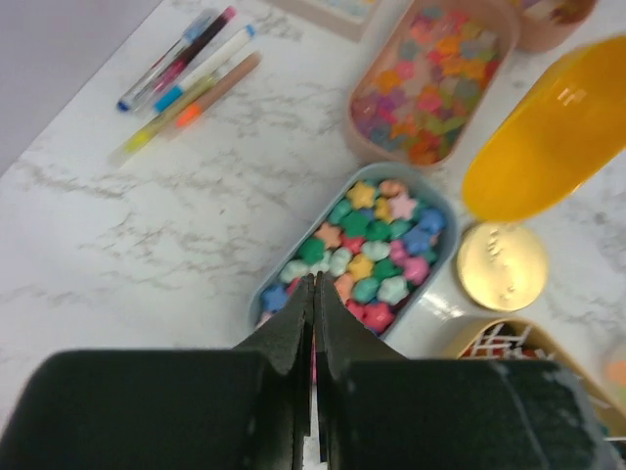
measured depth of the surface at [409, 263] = 12.4 in
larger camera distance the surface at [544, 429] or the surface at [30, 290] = The surface at [30, 290]
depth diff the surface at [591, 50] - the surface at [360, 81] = -5.3 in
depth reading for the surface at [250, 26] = 14.6 in
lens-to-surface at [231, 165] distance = 13.9 in
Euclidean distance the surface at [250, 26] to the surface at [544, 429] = 16.3 in
